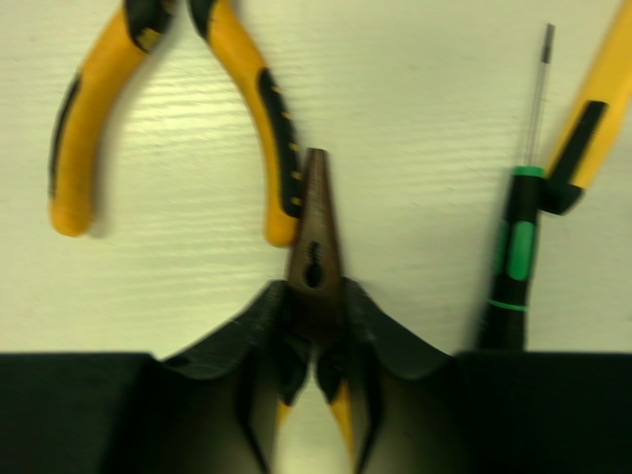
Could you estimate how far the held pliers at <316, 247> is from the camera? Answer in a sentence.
The range from the camera to the held pliers at <316, 247> is 14.0 centimetres.

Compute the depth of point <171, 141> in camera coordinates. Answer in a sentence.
The distance between the camera and point <171, 141> comes out to 14.4 centimetres.

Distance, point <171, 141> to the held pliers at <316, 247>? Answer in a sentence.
Measured in 3D, the distance from point <171, 141> to the held pliers at <316, 247> is 6.7 centimetres.

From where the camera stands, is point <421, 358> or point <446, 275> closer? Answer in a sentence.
In the comparison between point <421, 358> and point <446, 275>, the closer to the camera is point <421, 358>.

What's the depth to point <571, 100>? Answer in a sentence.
The range from the camera to point <571, 100> is 13.8 centimetres.

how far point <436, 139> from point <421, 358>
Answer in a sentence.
The Euclidean distance from point <436, 139> to point <421, 358> measures 9.3 centimetres.

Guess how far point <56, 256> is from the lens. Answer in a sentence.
The distance between the camera and point <56, 256> comes out to 15.2 centimetres.

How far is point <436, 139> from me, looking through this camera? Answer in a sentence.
The estimated depth of point <436, 139> from the camera is 14.1 centimetres.

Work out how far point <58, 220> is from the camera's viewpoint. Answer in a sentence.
The distance between the camera and point <58, 220> comes out to 13.9 centimetres.

